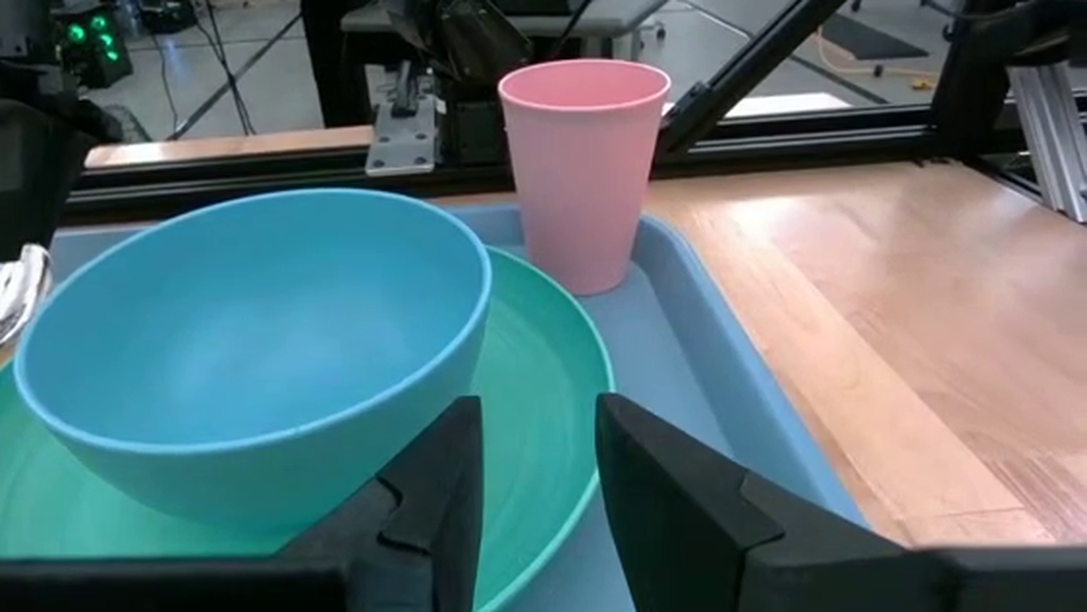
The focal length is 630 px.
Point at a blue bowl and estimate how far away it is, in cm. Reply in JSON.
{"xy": [248, 350], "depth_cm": 26.6}
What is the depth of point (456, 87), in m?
0.43
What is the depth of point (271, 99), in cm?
317.8
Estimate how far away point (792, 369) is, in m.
0.28
